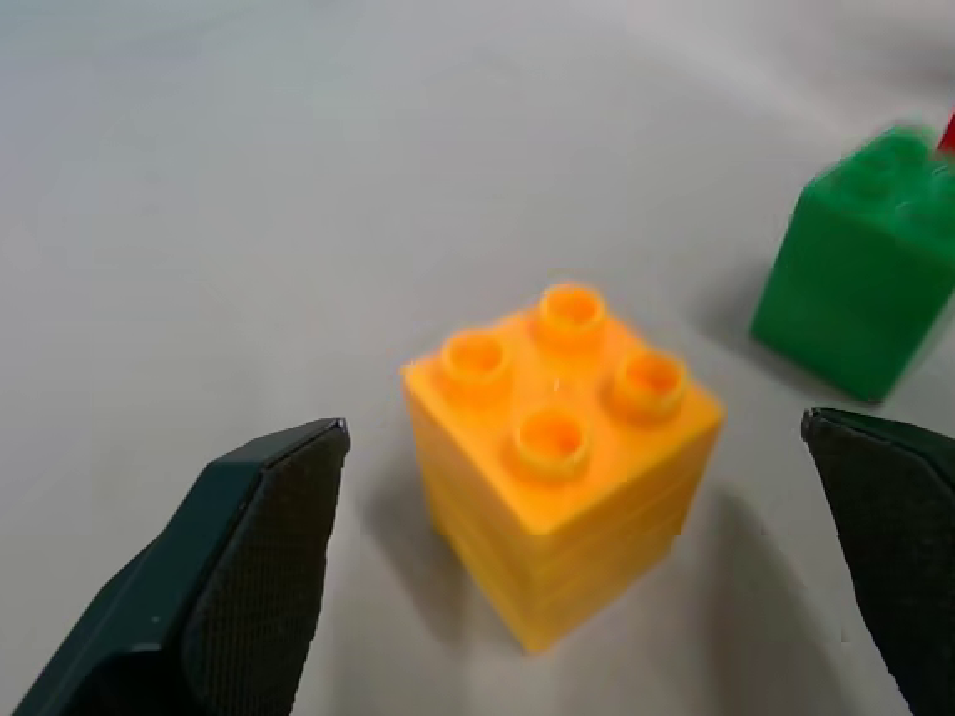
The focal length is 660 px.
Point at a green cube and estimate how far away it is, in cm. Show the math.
Pixel: (893, 235)
Edges: (803, 363), (947, 153)
Apparent size = √((947 − 803)² + (363 − 153)²) = 255 px
Physical size ≈ 4.6 cm
Depth = focal length × physical size / apparent size = 660 × 4.6 / 255 = 11.9 cm
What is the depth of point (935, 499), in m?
0.069
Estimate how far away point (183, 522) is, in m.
0.065
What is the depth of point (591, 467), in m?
0.082
